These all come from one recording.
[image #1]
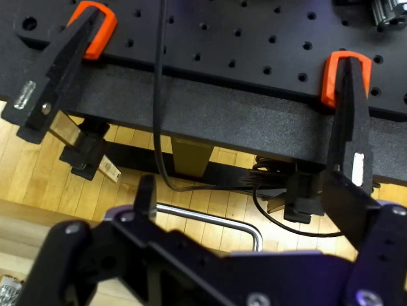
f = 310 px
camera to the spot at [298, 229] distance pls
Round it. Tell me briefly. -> About 100 cm from the camera.
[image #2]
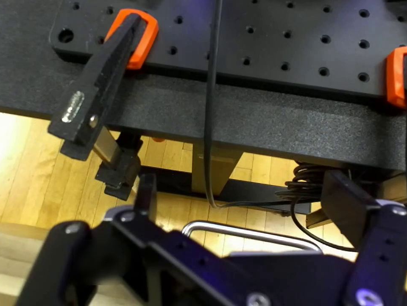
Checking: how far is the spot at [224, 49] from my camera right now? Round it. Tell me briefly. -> Approximately 21 cm.
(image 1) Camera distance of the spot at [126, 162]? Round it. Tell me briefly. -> Around 93 cm.
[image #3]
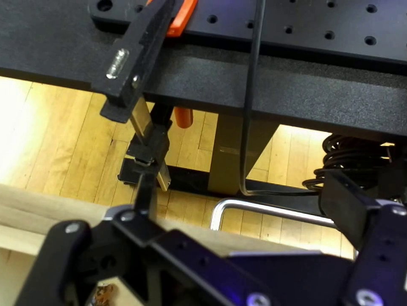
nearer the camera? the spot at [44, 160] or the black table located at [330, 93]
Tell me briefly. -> The black table located at [330, 93], I think.
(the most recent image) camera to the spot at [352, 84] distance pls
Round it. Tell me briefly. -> Depth: 21 cm.
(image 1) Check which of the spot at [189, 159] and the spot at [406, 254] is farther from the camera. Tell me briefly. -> Farther: the spot at [189, 159]
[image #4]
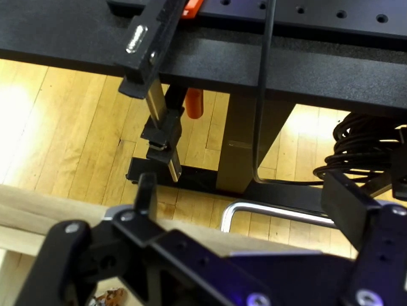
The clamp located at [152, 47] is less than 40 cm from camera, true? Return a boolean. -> true
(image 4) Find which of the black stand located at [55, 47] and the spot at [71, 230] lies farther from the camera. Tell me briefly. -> The black stand located at [55, 47], I'd say.
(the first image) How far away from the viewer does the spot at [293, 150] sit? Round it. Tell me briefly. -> That's 23 cm.
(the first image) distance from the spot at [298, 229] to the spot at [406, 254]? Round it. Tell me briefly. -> The distance is about 96 cm.
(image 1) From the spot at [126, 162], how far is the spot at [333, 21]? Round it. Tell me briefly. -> ~78 cm
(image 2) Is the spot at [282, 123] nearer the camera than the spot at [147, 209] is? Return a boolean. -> false
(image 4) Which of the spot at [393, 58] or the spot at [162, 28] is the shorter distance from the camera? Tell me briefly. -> The spot at [162, 28] is the nearer one.
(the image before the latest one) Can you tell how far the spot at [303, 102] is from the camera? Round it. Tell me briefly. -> Somewhere near 21 cm.
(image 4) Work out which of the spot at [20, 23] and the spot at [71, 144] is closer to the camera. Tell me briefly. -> The spot at [20, 23] is closer to the camera.
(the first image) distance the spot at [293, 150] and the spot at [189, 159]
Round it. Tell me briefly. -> Straight line: 48 cm.
